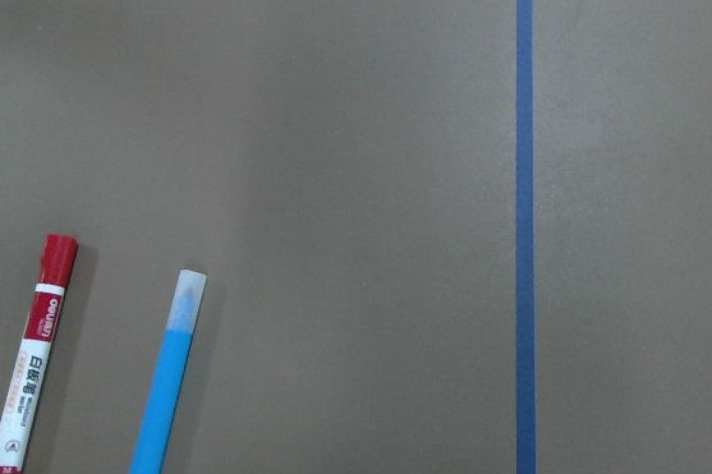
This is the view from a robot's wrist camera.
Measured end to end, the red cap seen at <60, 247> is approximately 3 centimetres.
